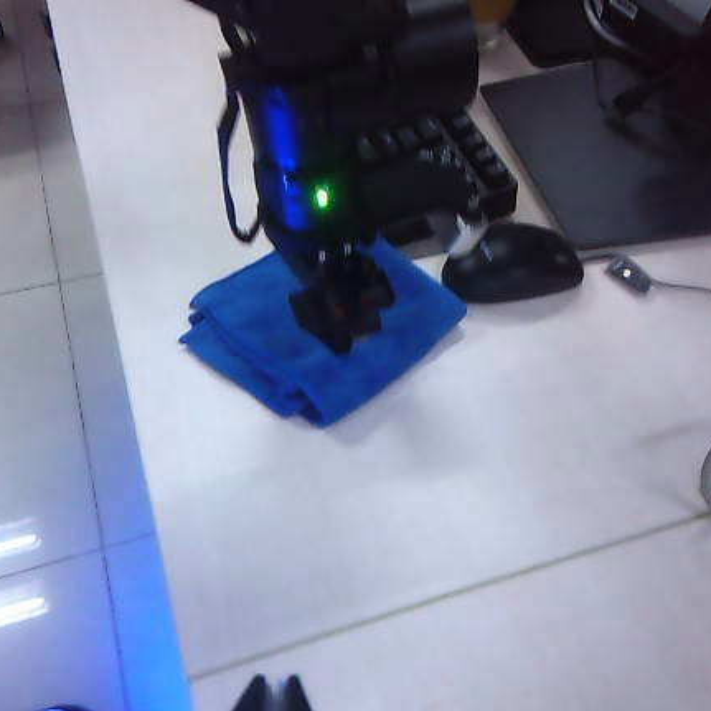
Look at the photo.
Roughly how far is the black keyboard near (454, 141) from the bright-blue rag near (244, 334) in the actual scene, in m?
0.258m
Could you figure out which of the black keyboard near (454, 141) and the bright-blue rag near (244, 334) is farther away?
That's the black keyboard.
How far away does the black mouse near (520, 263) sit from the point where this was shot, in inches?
Roughly 22.5in.
